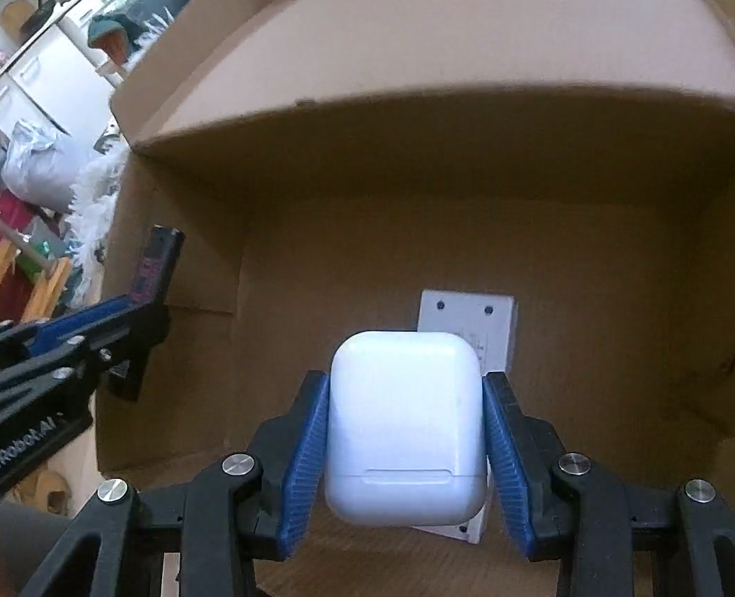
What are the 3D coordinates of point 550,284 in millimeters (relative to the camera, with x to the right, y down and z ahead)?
(86, -6, 192)

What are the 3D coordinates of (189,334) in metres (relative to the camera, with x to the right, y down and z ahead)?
(-0.110, 0.023, 0.250)

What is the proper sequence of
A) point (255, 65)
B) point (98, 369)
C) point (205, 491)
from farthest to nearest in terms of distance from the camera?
point (255, 65) > point (98, 369) > point (205, 491)

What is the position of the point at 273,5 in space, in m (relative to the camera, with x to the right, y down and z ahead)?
(-0.070, -0.200, 0.243)

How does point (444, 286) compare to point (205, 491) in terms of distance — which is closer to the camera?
point (205, 491)

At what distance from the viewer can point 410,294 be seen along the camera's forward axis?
0.738 feet

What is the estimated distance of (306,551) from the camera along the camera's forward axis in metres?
0.17

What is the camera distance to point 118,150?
0.38 meters

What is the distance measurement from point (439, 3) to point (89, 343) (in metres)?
0.20

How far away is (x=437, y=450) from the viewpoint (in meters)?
0.10

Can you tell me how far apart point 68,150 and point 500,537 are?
203.0 centimetres

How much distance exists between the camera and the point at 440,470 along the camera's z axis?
3.82 inches

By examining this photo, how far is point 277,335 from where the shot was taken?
264 millimetres

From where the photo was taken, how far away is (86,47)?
1906 millimetres

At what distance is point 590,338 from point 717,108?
4.86 inches

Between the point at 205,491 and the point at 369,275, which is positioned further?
the point at 369,275

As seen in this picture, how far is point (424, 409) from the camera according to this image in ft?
0.34

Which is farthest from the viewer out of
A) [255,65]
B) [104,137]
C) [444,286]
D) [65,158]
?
[104,137]

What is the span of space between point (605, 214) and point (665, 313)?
56 mm

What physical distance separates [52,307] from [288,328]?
1386 millimetres

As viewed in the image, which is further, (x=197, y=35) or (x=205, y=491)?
(x=197, y=35)

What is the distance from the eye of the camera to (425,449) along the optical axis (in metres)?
0.10

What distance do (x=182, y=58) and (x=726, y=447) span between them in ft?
1.06
